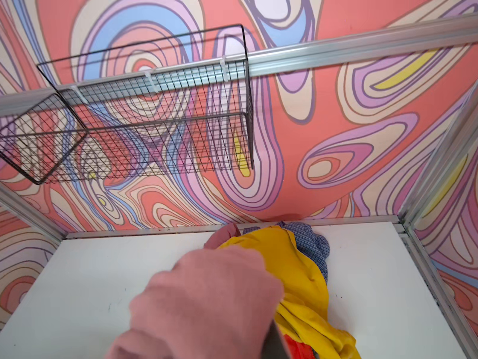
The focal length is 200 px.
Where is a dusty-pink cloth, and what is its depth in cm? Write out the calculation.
Location: (228, 230)
Endpoints: (203, 245), (237, 227)
Span in the image = √((237 − 203)² + (245 − 227)²) = 38 px
Physical span ≈ 11.1 cm
Distance = focal length × physical span / span in the image = 200 × 11.1 / 38 = 58.4 cm
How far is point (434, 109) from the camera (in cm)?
40.2
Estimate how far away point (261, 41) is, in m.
0.350
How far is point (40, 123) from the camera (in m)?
0.481
